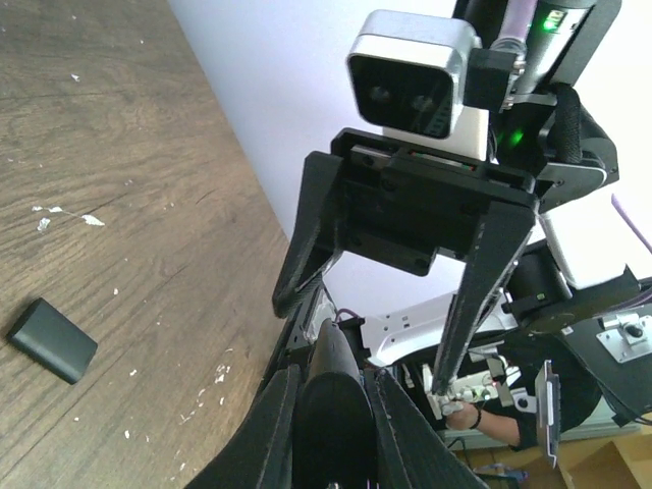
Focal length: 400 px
> Would you say the surface at (x=233, y=323) is behind the remote at (x=331, y=392), depth-wise, from the camera's view?
Yes.
> Estimate the extra distance from the camera to the surface at (x=177, y=26) compared with the surface at (x=559, y=149). No need to be exact. Write numbers in words.
Four hundred forty-one millimetres.
> From the camera, how far is the surface at (x=35, y=397)? No need to be exact. Write numbers in words.
Two hundred eighty-three millimetres.
